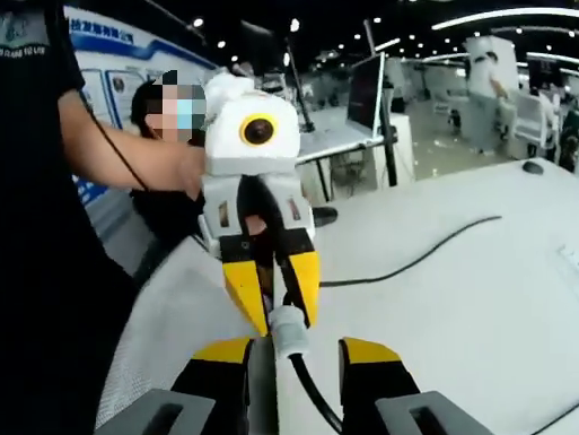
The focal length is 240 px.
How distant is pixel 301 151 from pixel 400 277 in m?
0.441

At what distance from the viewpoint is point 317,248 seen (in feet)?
1.634

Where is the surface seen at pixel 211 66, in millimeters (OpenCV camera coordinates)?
(-1311, -2582, 3313)

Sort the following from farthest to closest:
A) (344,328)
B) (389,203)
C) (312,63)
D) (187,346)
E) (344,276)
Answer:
(312,63), (389,203), (344,276), (344,328), (187,346)

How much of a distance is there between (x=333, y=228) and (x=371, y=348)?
18.48 inches

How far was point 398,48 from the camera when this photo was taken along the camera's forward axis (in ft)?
12.256

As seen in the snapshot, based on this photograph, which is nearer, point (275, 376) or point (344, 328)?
point (275, 376)

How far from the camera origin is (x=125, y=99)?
1.422 metres

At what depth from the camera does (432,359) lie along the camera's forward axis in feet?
0.716

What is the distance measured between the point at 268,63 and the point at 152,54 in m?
1.535

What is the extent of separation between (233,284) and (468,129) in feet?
13.461

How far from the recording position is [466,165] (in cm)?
233.8

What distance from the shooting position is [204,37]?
9.407ft

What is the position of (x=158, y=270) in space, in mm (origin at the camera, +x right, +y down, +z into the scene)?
(-182, 73, 290)

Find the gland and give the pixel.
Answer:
(288,331)

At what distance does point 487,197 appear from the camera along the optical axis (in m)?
0.476

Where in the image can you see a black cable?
(313, 386)

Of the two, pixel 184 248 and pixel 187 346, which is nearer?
pixel 187 346

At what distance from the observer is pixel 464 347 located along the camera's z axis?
211mm
